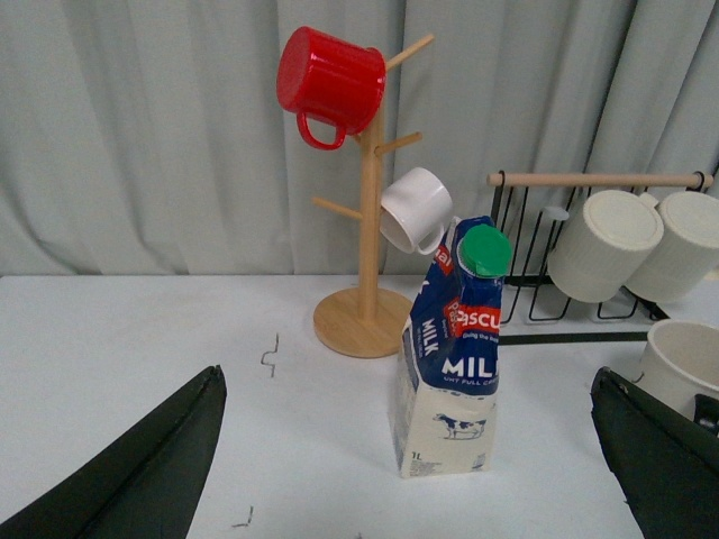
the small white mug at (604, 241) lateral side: right
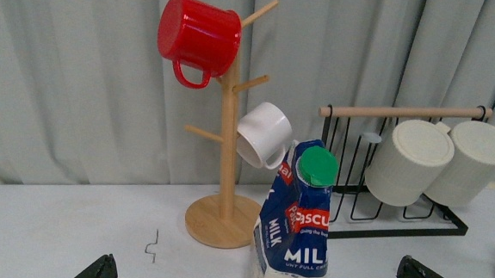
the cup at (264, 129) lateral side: right
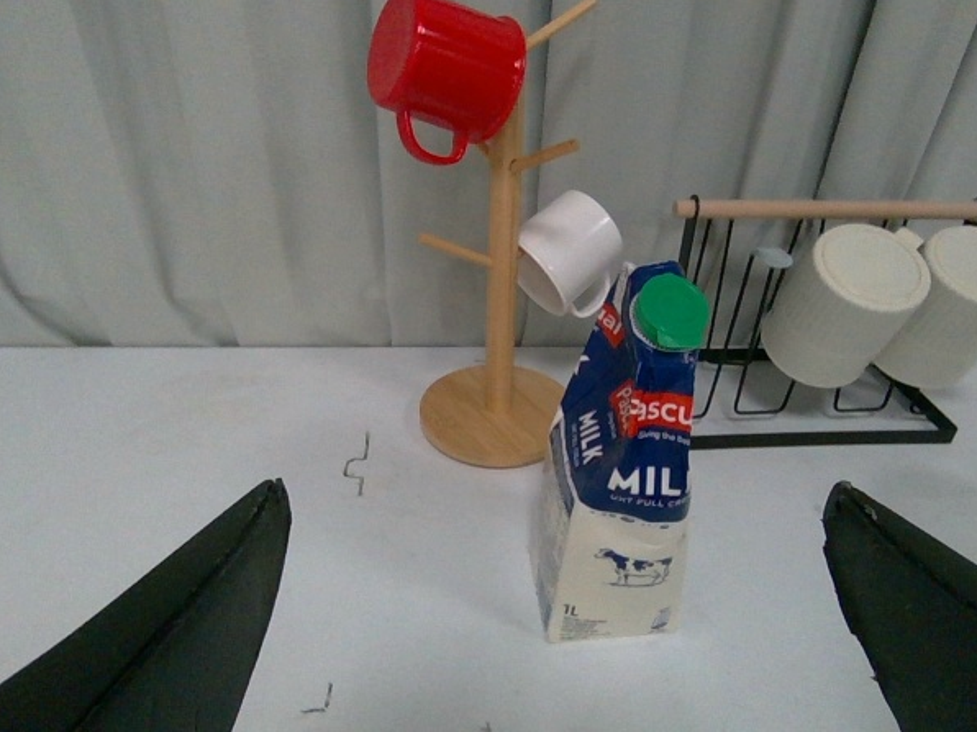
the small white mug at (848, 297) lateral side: right
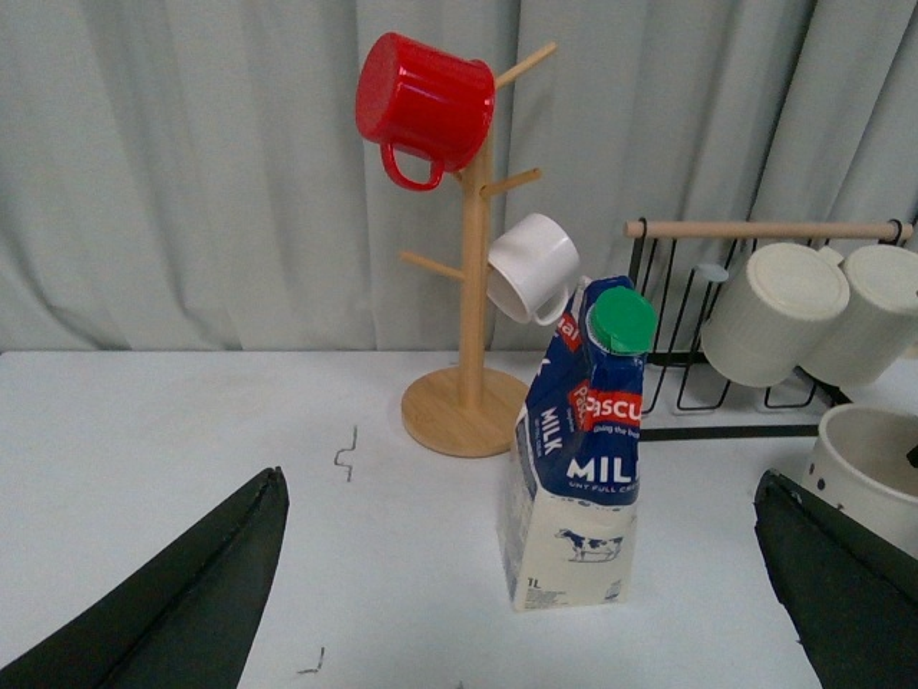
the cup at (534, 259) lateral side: right
